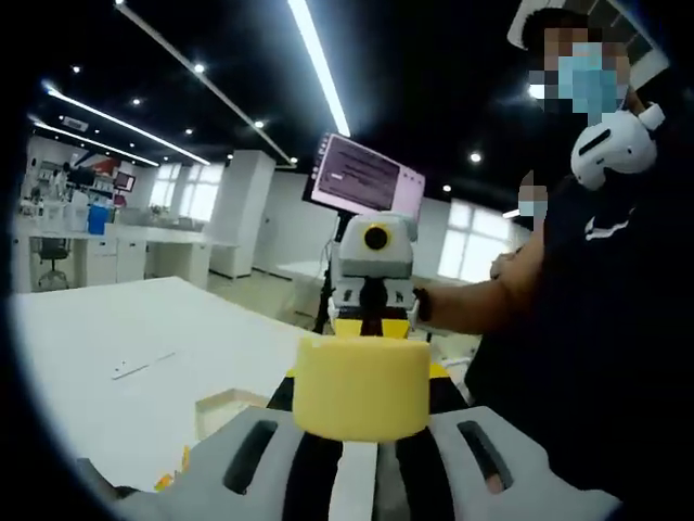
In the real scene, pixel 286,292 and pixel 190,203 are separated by 3.7 m, point to point.
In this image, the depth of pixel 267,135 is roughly 3.2 m.
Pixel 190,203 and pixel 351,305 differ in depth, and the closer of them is pixel 351,305.
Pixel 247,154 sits 3.8 m from the camera.
